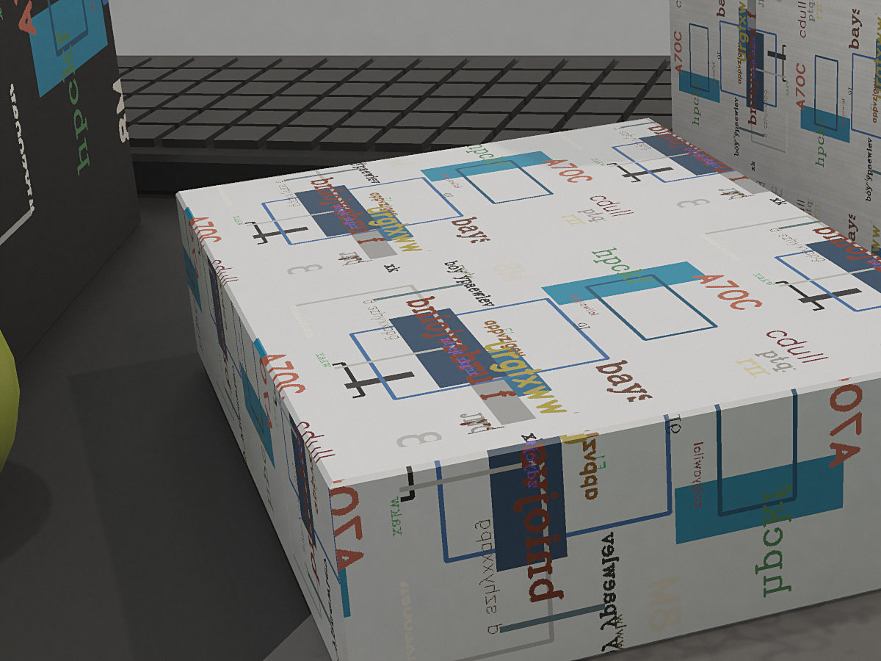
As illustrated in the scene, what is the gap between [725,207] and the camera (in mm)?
376

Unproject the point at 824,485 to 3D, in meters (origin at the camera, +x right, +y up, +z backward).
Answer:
(0.066, -0.027, -0.296)

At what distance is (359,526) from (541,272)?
3.67 inches

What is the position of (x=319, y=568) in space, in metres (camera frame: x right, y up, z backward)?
(-0.021, -0.041, -0.294)

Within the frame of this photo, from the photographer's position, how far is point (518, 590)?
0.285 meters

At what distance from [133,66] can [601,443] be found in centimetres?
43.9

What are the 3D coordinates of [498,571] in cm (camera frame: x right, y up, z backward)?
(1.0, -4.0, -28.3)

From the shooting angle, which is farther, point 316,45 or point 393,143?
point 316,45

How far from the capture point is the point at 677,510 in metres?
0.289

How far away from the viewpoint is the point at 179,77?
651 mm

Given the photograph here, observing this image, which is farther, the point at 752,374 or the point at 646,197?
the point at 646,197

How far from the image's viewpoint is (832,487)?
0.972ft

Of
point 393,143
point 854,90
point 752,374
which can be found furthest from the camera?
point 393,143

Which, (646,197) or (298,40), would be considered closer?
(646,197)

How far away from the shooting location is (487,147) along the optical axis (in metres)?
0.432

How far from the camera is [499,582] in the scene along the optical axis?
0.284m

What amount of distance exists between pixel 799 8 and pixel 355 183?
123 mm

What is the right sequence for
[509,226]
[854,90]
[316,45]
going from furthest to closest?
1. [316,45]
2. [854,90]
3. [509,226]

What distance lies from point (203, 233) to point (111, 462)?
5.6 centimetres

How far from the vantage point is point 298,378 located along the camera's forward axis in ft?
1.008

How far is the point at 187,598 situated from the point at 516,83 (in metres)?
0.320

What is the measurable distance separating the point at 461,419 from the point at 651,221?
0.102 meters

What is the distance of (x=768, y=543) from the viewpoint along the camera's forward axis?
0.297 m
